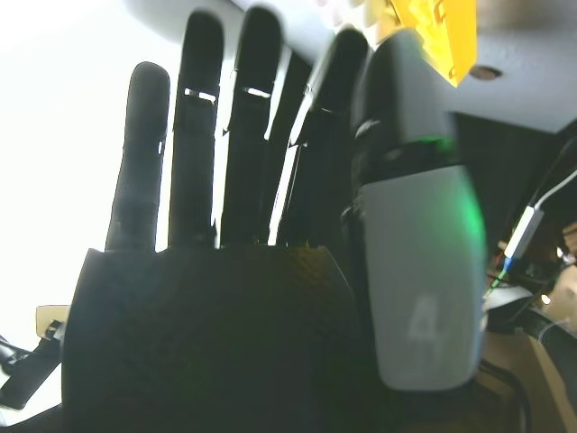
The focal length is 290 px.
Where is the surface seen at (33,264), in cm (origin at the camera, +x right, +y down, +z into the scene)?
(-36.1, 4.6, 38.7)

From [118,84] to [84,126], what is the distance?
3.10 inches

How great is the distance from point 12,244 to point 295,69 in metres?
0.65

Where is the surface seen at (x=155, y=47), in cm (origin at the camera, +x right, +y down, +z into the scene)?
(-20.4, -28.1, 42.1)

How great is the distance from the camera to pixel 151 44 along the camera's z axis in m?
0.42

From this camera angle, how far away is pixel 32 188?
14.30 inches

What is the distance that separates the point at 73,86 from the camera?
1.187 ft

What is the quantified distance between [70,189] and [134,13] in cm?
26.3

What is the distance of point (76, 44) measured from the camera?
0.35 metres

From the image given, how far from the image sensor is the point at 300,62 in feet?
2.27

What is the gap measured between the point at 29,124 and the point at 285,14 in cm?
42.4

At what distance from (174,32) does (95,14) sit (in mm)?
116

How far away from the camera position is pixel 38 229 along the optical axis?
38.1cm

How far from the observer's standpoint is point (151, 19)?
1.313 ft

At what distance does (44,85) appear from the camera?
0.34 metres

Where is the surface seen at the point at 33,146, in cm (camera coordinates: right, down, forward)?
(-33.0, -11.1, 35.1)

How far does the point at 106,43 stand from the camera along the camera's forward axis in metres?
0.37

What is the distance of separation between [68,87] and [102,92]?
1.67 inches
